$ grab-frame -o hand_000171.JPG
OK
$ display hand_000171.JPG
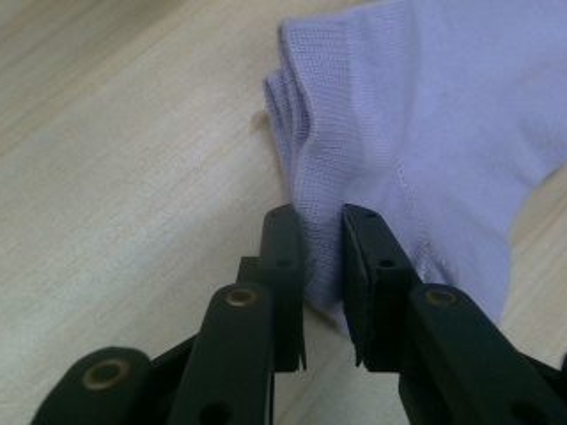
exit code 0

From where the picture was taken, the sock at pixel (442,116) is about 10.7cm away.
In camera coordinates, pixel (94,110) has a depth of 11.0cm.
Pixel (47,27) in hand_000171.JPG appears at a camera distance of 11.1cm.
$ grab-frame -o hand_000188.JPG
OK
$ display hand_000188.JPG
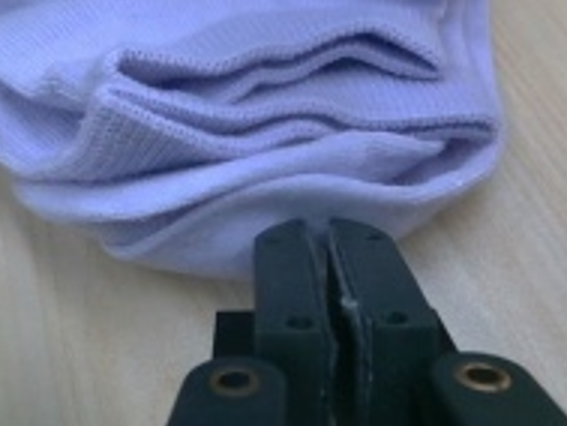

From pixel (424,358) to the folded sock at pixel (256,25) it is 5.5cm.
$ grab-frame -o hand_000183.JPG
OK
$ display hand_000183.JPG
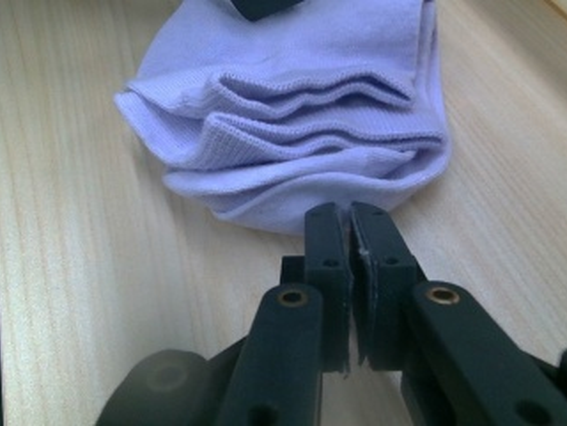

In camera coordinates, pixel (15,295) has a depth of 12.1cm.
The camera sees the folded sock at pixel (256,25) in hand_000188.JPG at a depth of 9.7cm.
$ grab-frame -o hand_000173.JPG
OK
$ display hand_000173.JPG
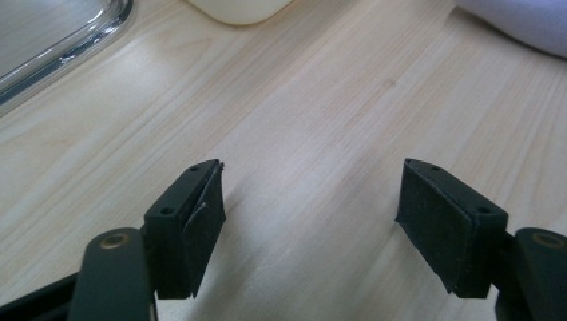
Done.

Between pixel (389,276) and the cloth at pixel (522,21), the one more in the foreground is pixel (389,276).
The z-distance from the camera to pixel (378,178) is 12.0cm.
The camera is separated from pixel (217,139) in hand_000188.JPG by 8.9cm.
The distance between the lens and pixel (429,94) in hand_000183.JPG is 11.1cm.
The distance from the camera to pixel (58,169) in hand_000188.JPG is 9.3cm.
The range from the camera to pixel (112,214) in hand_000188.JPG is 9.1cm.
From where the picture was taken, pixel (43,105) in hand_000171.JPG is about 10.8cm away.
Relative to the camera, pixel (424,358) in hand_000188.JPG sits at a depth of 6.7cm.
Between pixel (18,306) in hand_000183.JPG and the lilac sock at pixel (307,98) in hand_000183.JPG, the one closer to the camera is the lilac sock at pixel (307,98) in hand_000183.JPG.
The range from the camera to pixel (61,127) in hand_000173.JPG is 13.0cm.
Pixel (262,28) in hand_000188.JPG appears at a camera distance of 9.7cm.
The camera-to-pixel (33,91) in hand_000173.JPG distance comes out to 13.8cm.
